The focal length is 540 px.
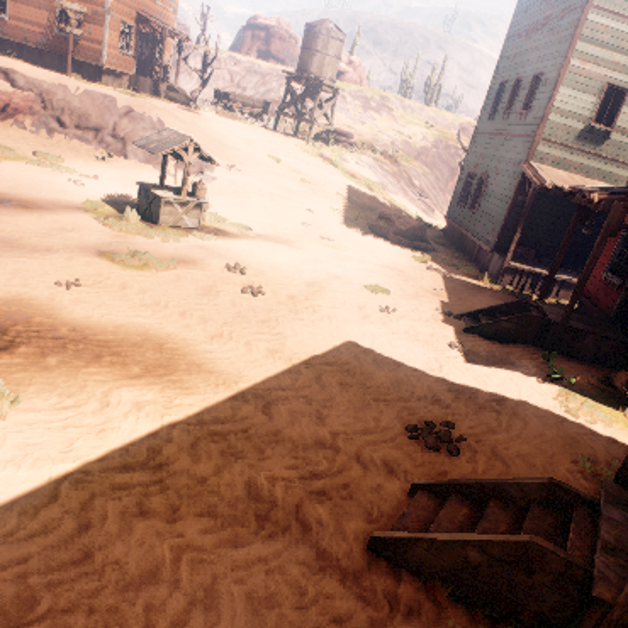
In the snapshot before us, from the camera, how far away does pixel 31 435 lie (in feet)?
17.8

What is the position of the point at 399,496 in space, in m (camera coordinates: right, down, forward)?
(0.96, 2.04, 5.87)

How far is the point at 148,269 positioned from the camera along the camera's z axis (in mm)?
11057

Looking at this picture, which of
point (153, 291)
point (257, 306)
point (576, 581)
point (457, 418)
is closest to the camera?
point (576, 581)

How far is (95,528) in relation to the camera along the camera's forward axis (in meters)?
4.45

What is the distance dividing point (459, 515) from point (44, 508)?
12.6ft

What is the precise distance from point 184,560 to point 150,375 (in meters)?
3.24

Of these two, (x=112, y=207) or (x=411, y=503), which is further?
(x=112, y=207)

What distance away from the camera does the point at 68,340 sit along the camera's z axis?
7496 millimetres

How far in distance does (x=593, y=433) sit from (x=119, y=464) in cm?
691

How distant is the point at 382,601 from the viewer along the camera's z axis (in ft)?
14.4

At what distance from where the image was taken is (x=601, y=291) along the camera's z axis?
1459 cm

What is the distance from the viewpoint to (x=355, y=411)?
7.57m

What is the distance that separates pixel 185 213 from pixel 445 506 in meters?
12.0

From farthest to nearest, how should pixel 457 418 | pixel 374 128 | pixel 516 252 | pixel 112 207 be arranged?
pixel 374 128 > pixel 516 252 > pixel 112 207 > pixel 457 418

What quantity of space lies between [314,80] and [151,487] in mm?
32689

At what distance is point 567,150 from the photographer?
19081mm

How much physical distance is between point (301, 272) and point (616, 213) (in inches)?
278

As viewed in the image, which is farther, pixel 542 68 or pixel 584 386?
pixel 542 68

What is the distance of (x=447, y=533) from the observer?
4628 mm

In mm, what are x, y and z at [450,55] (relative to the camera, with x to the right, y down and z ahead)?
(19015, -35464, 78015)

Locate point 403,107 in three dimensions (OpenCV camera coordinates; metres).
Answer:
(8.20, -18.60, 51.16)

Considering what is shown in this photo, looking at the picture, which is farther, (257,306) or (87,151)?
(87,151)
